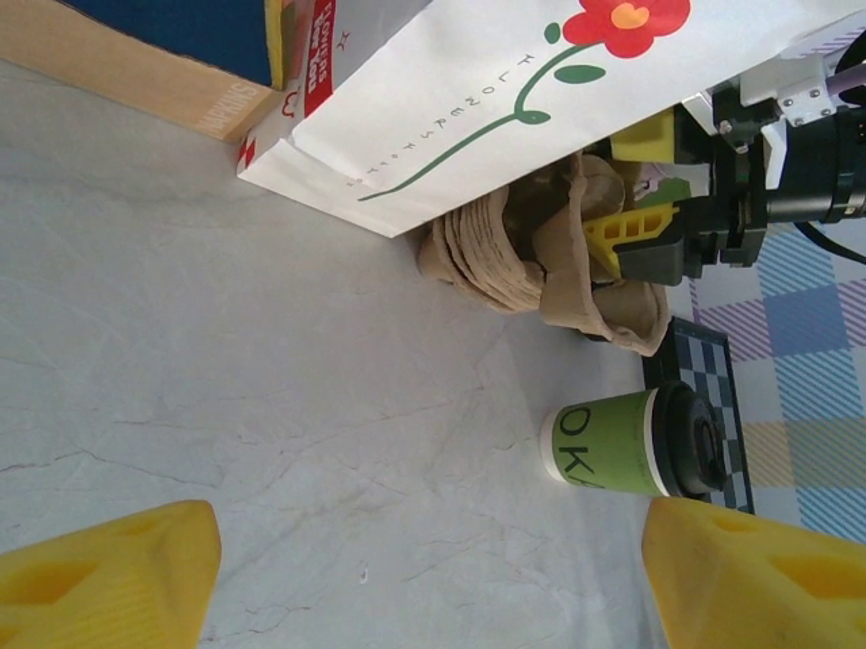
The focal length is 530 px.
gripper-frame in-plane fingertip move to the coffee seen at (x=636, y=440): Right 14.8 cm, down 16.3 cm.
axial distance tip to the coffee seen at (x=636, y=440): 23.1 cm.
